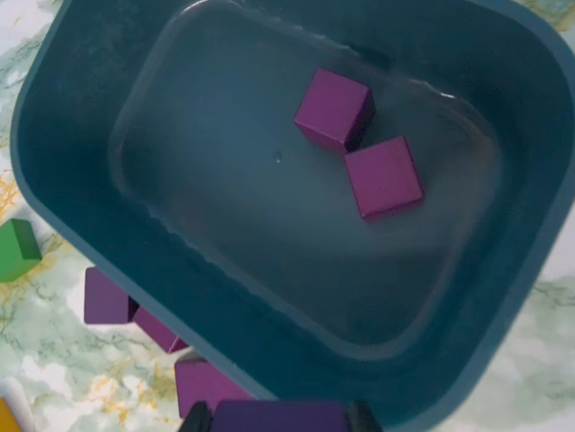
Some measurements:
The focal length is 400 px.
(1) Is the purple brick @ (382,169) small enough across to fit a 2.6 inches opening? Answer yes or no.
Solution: Yes.
